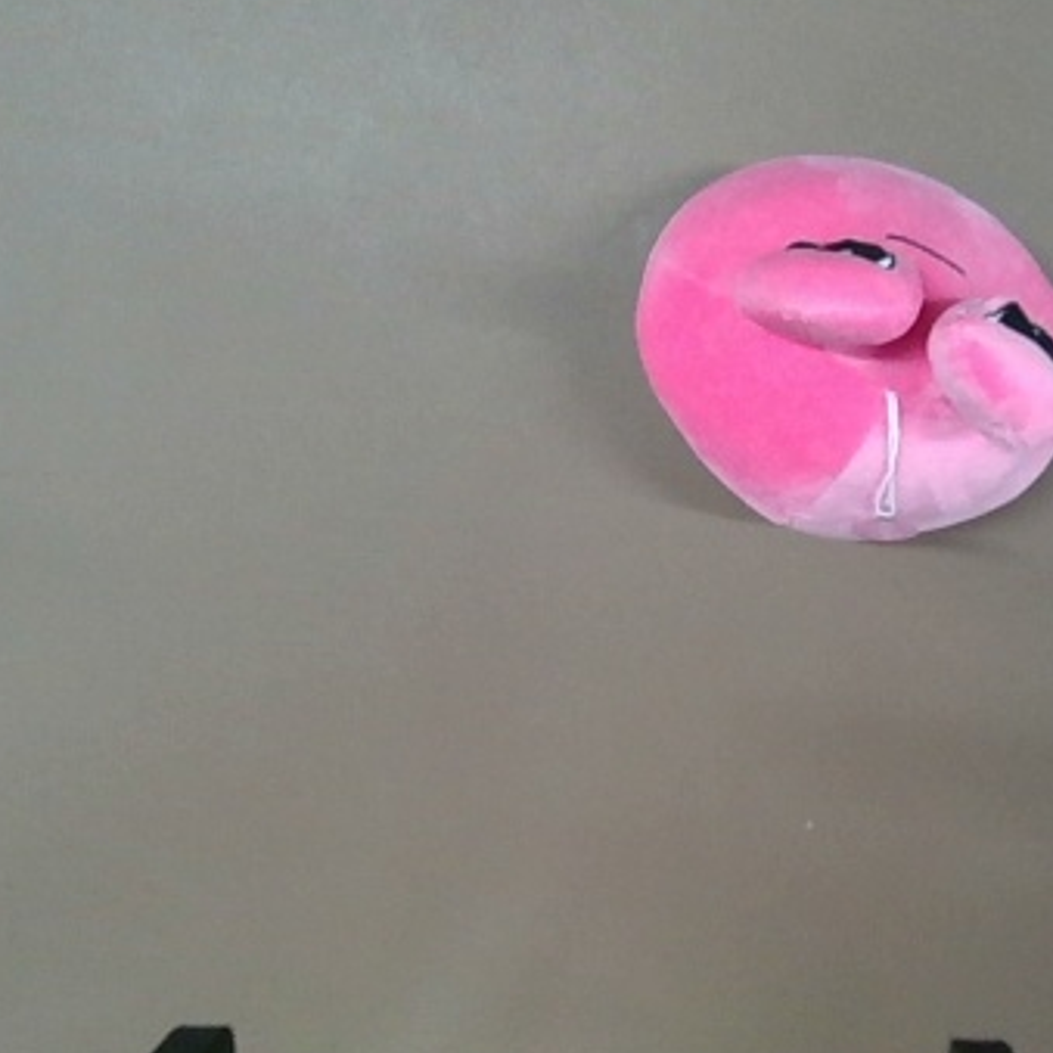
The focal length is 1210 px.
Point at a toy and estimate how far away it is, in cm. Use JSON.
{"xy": [855, 343], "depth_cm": 40.4}
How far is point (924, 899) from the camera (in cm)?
63.7
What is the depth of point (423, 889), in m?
0.664
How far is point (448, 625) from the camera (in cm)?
62.0
